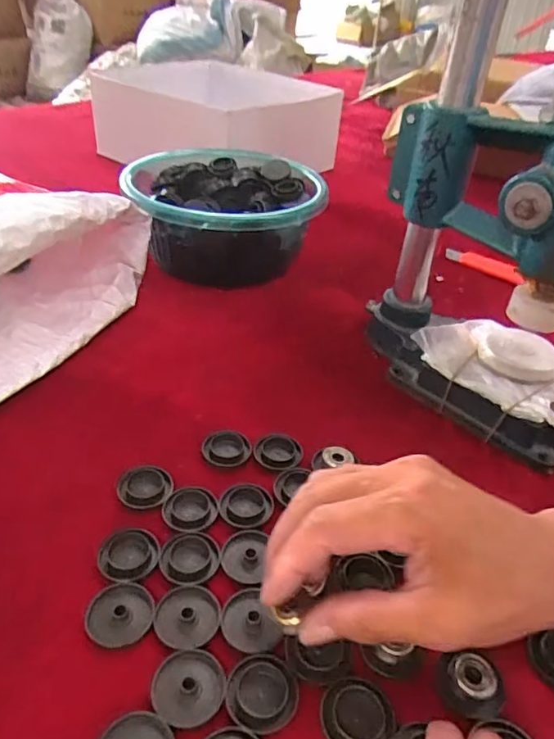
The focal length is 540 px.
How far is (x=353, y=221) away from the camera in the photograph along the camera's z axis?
71.8 cm

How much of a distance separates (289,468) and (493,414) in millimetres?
157

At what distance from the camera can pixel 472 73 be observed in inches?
14.40

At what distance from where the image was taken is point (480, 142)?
0.384 metres

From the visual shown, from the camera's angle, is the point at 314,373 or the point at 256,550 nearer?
the point at 256,550

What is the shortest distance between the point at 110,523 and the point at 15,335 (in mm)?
192

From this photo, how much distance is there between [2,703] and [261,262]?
0.427 m

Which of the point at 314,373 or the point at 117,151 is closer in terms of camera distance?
the point at 314,373

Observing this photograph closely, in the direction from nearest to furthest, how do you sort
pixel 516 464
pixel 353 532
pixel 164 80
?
pixel 353 532
pixel 516 464
pixel 164 80

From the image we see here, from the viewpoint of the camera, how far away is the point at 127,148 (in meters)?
0.874

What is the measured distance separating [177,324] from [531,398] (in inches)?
11.82

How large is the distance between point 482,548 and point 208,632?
0.466ft

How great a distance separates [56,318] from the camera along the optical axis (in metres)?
0.467

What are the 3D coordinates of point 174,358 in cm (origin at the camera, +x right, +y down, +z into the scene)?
(-8.7, -0.9, 45.8)

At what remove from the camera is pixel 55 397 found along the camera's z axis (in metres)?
0.403

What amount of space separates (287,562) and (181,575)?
8.5 centimetres

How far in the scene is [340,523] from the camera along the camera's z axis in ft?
0.746

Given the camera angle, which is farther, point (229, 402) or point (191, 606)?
point (229, 402)

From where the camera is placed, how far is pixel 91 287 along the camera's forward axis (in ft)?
1.641

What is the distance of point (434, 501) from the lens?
0.723 feet

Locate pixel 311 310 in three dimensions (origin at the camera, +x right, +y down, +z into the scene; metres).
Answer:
(0.034, -0.059, 0.535)

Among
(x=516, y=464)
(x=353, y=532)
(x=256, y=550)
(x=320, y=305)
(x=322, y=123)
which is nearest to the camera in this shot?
(x=353, y=532)

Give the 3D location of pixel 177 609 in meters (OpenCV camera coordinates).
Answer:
(-0.051, 0.123, 0.280)
